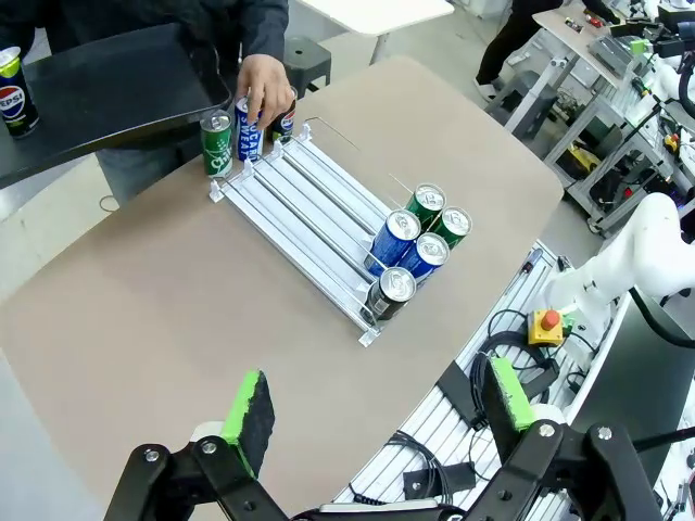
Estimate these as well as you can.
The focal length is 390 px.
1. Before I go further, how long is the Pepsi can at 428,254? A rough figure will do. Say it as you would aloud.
sixty-nine millimetres
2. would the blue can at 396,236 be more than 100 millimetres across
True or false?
false
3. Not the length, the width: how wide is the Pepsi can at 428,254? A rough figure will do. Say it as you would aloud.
forty-six millimetres
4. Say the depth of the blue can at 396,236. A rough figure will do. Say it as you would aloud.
five hundred forty-nine millimetres
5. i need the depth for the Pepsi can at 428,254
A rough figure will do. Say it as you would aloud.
five hundred forty-nine millimetres
